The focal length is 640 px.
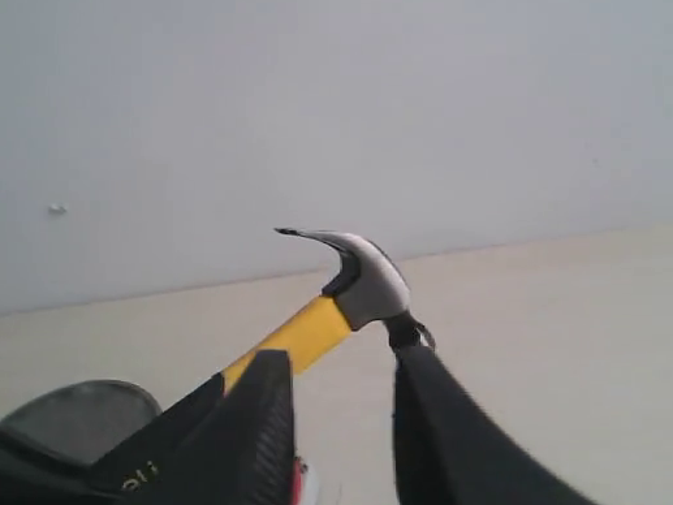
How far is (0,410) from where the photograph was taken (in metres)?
0.66

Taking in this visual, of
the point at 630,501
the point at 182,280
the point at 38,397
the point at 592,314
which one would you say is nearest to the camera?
the point at 630,501

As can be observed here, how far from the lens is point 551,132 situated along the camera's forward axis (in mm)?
615

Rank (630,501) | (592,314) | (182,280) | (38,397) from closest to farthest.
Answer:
(630,501), (592,314), (38,397), (182,280)

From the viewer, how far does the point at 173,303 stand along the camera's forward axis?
0.75 m

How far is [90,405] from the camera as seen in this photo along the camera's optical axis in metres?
0.62

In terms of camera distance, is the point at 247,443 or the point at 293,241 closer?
the point at 247,443

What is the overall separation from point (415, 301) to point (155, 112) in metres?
0.32

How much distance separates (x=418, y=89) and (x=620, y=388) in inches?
12.28

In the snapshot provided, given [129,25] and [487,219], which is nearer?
[129,25]

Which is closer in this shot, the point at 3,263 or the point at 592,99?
the point at 592,99

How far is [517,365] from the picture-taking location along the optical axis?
54.3 centimetres

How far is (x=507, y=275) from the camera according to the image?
642 mm

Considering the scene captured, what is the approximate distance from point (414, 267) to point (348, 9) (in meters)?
0.27

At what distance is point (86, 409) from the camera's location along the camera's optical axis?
61.8 cm

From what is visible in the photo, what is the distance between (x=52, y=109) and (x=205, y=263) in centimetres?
23.2

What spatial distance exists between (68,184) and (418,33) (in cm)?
41.2

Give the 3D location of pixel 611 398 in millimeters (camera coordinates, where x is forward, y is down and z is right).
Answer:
(494, 110, 207)

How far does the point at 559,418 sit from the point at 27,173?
58.6cm

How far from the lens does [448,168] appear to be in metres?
0.65

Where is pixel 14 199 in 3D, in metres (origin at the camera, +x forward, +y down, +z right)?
(0.725, -0.060, -0.361)

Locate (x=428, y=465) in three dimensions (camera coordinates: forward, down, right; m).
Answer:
(0.090, 0.029, 0.013)

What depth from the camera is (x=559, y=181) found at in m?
0.65
